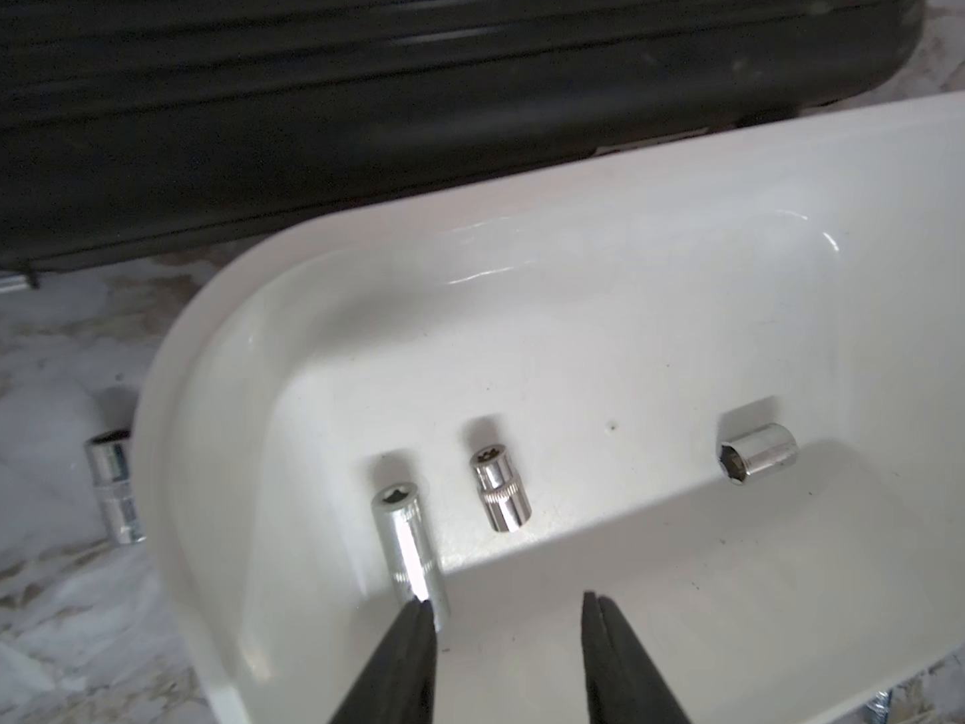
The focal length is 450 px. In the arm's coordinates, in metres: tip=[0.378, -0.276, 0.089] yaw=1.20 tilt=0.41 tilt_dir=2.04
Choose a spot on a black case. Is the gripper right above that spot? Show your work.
Black case: at (126, 106)
Spot straight below the gripper: (458, 484)
Offset right in the picture ≈ -0.062 m
Offset up in the picture ≈ 0.093 m
Picture right, in the arm's axes = (cos(yaw), sin(yaw)) = (cos(1.20), sin(1.20)) = (0.362, 0.932)
Picture up, in the arm's axes = (-sin(yaw), cos(yaw)) = (-0.932, 0.362)
Move = offset right × picture right + offset up × picture up = -0.062 × (0.362, 0.932) + 0.093 × (-0.932, 0.362) = (-0.109, -0.024) m
Goal = tip + move = (0.378, -0.276) + (-0.109, -0.024) = (0.269, -0.300) m
Distance to move = √((-0.109)² + (-0.024)²) = 0.112 m
Lined up (within 0.02 m)? 0.112 ≥ 0.02, so no
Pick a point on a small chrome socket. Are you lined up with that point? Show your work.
Small chrome socket: at (503, 496)
Spot straight below the gripper: (458, 484)
Offset right in the picture ≈ 0.016 m
Offset up in the picture ≈ -0.006 m
Picture right, in the arm's axes = (cos(yaw), sin(yaw)) = (cos(1.20), sin(1.20)) = (0.362, 0.932)
Picture up, in the arm's axes = (-sin(yaw), cos(yaw)) = (-0.932, 0.362)
Move = offset right × picture right + offset up × picture up = 0.016 × (0.362, 0.932) + (-0.006) × (-0.932, 0.362) = (0.011, 0.013) m
Goal = tip + move = (0.378, -0.276) + (0.011, 0.013) = (0.389, -0.263) m
Distance to move = √(0.011² + 0.013²) = 0.017 m
Lined up (within 0.02 m)? 0.017 < 0.02, so yes
